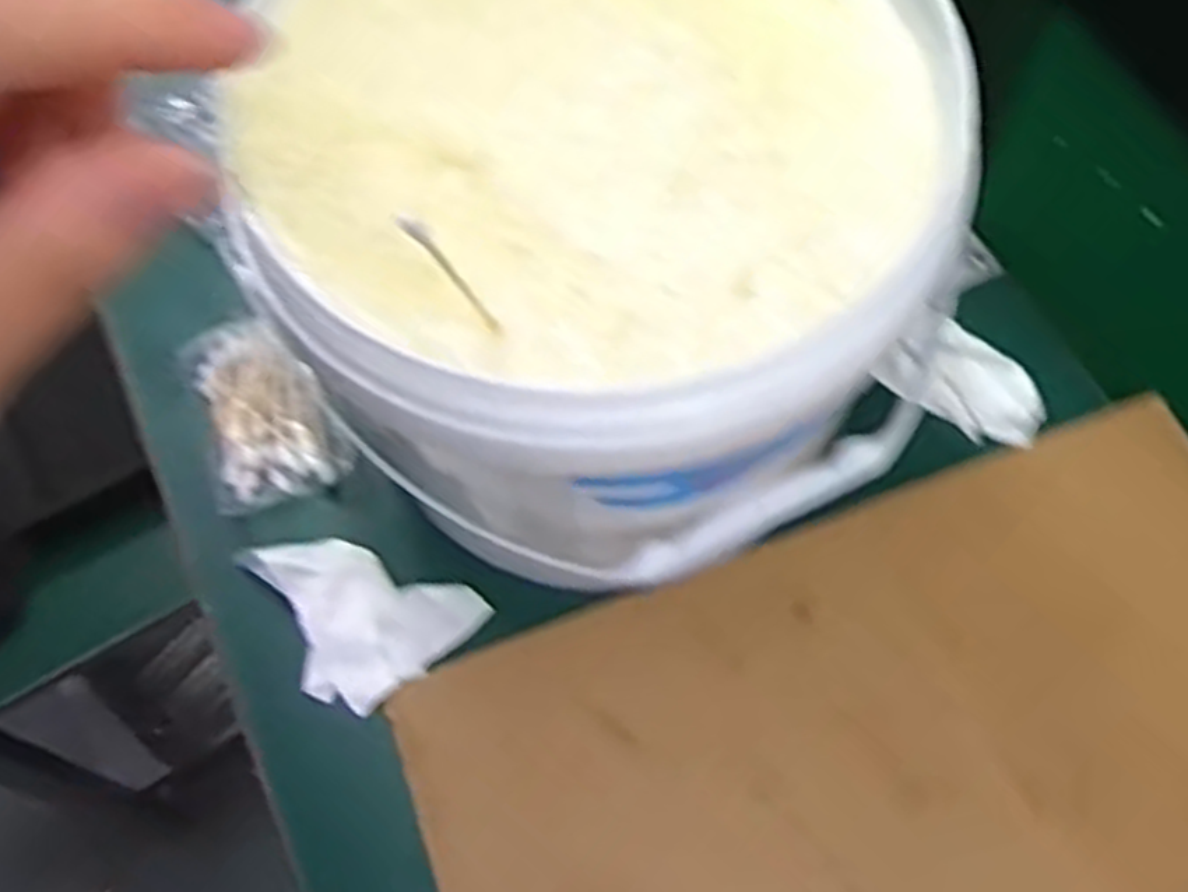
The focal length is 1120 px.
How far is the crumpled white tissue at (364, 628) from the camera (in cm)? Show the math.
Endpoints: (235, 558), (463, 644)
Real size ≈ 9.8 cm
Size in the image = sqrt((463 - 235)^2 + (644 - 558)^2) = 244 px
Depth = focal length * real size / size in the image = 1120 * 9.8 / 244 = 45.0 cm
